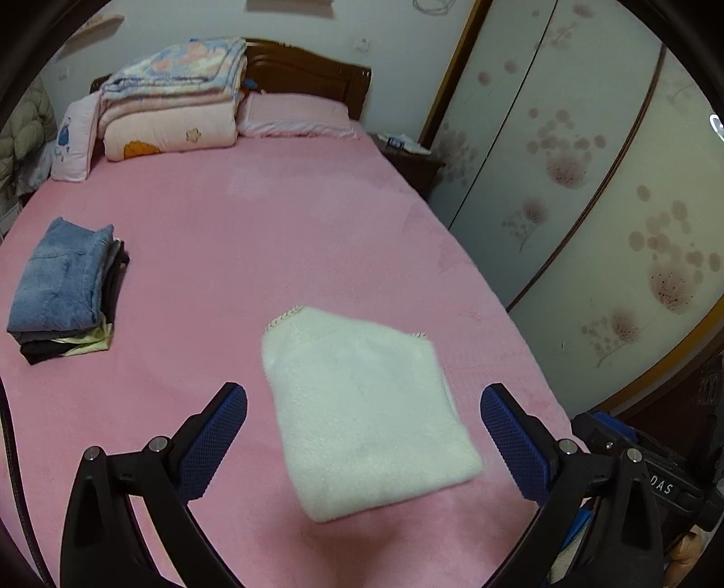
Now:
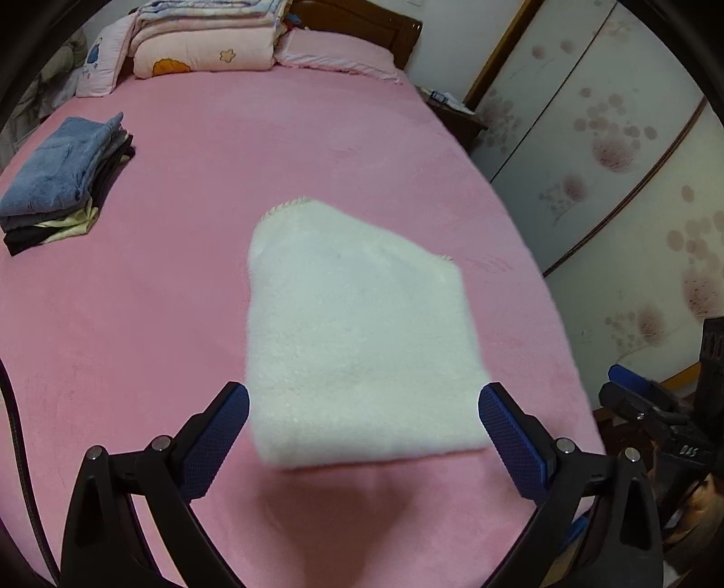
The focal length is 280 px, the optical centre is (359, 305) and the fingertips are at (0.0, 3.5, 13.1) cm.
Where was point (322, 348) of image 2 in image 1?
[337, 433]
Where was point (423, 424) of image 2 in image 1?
[418, 474]
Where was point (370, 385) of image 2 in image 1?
[377, 455]
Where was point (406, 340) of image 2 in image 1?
[396, 414]
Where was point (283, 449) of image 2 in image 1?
[323, 508]
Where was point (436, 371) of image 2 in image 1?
[423, 432]
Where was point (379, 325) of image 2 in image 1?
[374, 408]
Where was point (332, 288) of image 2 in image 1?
[335, 385]
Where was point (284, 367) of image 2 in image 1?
[315, 454]
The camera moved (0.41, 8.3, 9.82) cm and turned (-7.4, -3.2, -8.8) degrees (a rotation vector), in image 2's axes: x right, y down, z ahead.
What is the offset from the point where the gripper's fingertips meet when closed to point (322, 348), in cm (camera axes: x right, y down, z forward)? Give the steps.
In image 1: (337, 433)
Lens distortion: too large to triangulate
Depth by eye ≈ 30.0 cm
Right of the camera = (x - centre x) * depth / focal length = (322 - 359) * 30.0 / 280 = -4.0 cm
Down from the camera = (y - centre y) * depth / focal length = (348 - 305) * 30.0 / 280 = 4.6 cm
From the fingertips = (right, down, depth) - fingertips = (-4.0, 4.6, 30.0) - (0.0, 3.5, 13.1) = (-4.0, 1.1, 16.9) cm
Between the fingers? no
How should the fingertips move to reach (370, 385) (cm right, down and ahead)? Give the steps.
In image 1: (377, 455)
Lens distortion: too large to triangulate
Depth by eye ≈ 29.9 cm
Right of the camera ≈ 1.2 cm
Down from the camera ≈ 8.7 cm
From the fingertips = (right, down, depth) - fingertips = (1.2, 8.7, 29.9) - (0.0, 3.5, 13.1) = (1.2, 5.2, 16.8) cm
Between the fingers? no
